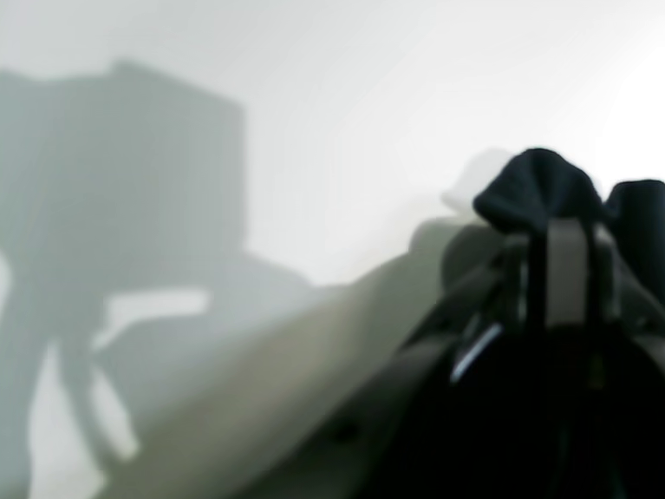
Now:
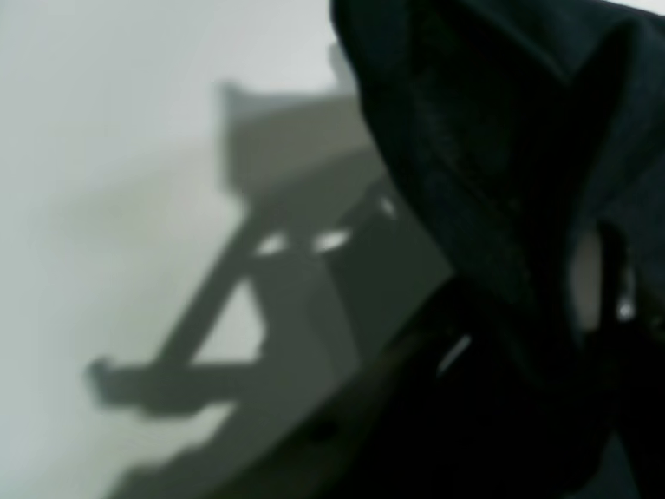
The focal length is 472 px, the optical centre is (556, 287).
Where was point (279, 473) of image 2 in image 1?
on the gripper
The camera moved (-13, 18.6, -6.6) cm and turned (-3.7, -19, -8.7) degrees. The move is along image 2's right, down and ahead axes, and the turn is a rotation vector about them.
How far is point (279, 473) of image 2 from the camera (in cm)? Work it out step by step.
Same point in image 1: it moves with the camera, so can't triangulate
Estimated depth ~ 5.6 cm
